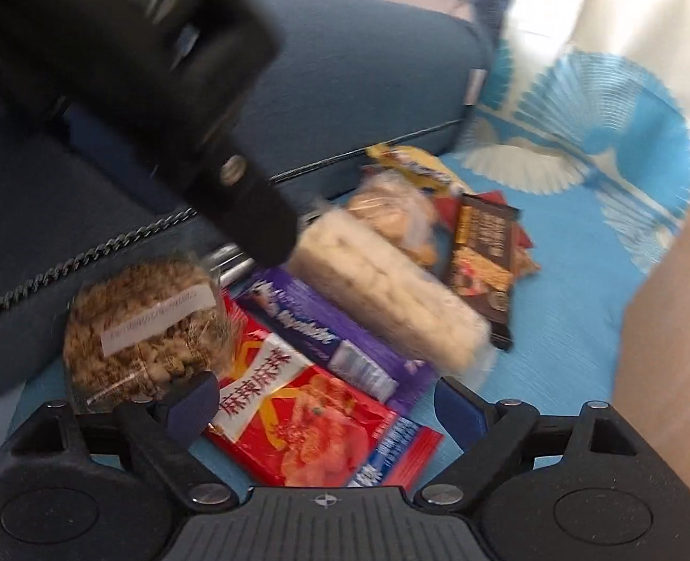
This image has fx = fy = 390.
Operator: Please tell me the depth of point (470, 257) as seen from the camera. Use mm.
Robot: 241mm
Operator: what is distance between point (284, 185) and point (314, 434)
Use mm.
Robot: 177mm
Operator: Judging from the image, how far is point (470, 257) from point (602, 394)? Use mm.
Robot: 127mm
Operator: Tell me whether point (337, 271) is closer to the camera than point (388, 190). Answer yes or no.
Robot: Yes
